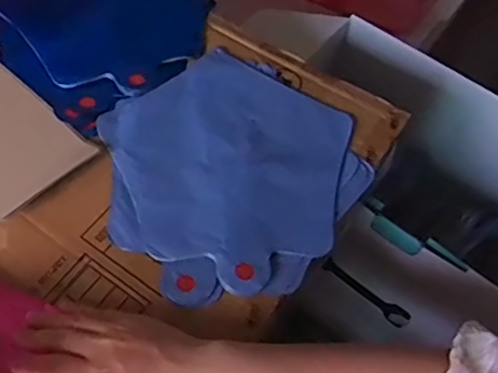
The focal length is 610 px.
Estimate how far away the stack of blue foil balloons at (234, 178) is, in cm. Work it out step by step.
Endpoints: (113, 178), (374, 178)
Physical size ≈ 24.5 cm
Apparent size = 374 - 113 = 261 px
Distance = focal length * physical size / apparent size = 610 * 24.5 / 261 = 57.3 cm
